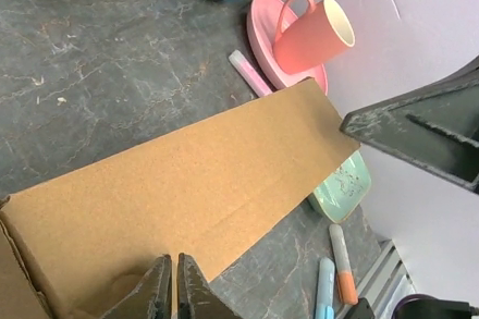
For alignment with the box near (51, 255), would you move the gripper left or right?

left

